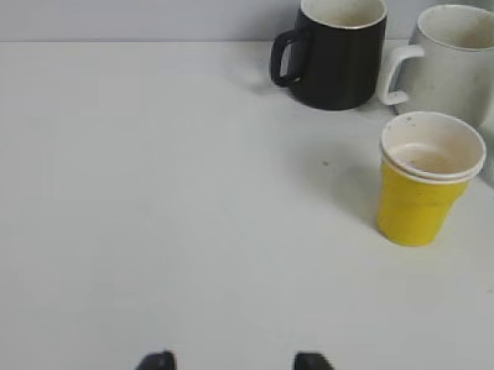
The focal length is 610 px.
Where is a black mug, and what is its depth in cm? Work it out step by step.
Pixel: (337, 37)
Opposite edges: (277, 39), (380, 54)
Span in pixels = sqrt((380 - 277)^2 + (54 - 39)^2) = 104 px
True span: about 9.8 cm
Depth = focal length * true span / span in pixels = 610 * 9.8 / 104 = 57.5 cm
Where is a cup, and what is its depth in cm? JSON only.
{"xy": [450, 66], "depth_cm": 52.9}
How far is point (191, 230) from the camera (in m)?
0.479
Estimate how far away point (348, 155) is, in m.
0.551
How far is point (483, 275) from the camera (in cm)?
45.3
